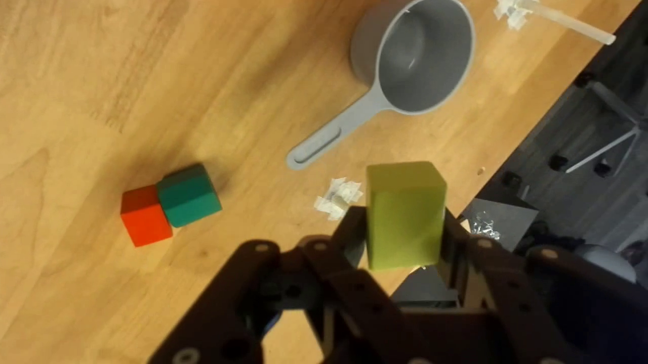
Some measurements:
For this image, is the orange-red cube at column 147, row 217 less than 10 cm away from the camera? No
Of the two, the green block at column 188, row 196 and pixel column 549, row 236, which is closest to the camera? The green block at column 188, row 196 is nearer.
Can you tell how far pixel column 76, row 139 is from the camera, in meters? 0.260 m from the camera.
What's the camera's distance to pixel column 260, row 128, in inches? That's 12.2 in.
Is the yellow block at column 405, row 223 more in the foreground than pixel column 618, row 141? Yes
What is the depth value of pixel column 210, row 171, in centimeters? 31.2 cm from the camera.
